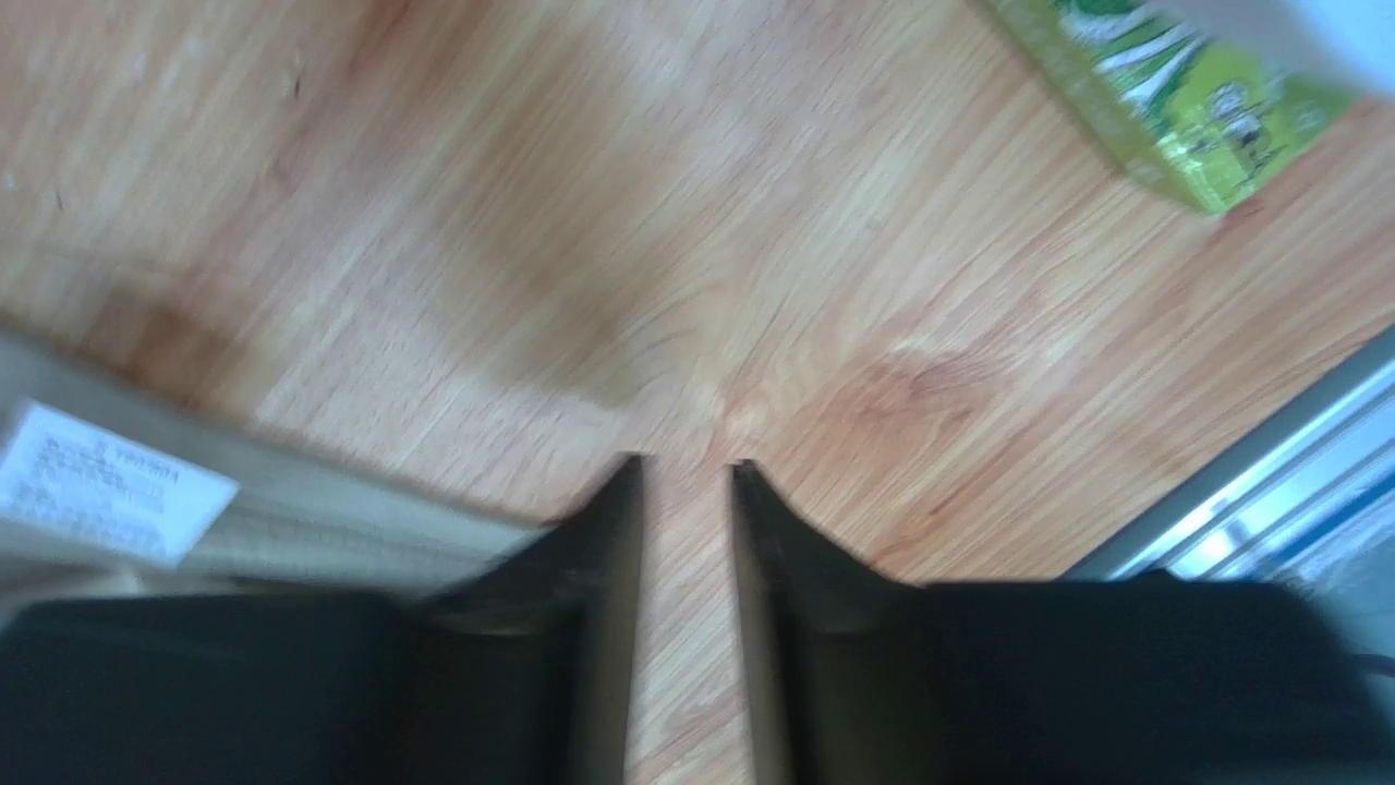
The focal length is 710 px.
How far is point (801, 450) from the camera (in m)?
0.18
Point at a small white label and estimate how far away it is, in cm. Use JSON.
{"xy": [94, 488], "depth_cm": 13.9}
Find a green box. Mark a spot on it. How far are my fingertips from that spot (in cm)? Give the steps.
Where the fingertips would meet: pixel (685, 471), depth ~ 14.9 cm
Green box: pixel (1199, 112), depth ~ 12.2 cm
Forward = object depth - fingertip depth = 12.2 - 14.9 = -2.7 cm
Right of the fingertips ~ 9.0 cm
Down from the fingertips ~ -6.6 cm
Distance = sqrt(forward**2 + right**2 + down**2) = sqrt((-2.7)**2 + 9.0**2 + (-6.6)**2) = 11.5 cm
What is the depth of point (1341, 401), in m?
0.22
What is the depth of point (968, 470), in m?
0.20
